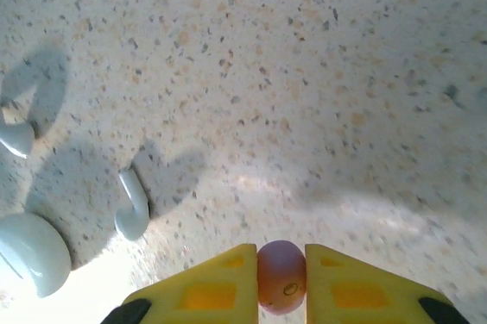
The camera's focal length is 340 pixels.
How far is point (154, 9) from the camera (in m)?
0.120
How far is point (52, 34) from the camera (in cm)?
14.1
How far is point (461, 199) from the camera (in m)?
0.101
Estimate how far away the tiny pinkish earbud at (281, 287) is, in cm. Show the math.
Actual size: about 1.9 cm
Edge pixels: (281, 240), (281, 314)
Apparent size = 314 - 240 = 74 px
Depth = focal length * actual size / apparent size = 340 * 1.9 / 74 = 8.7 cm
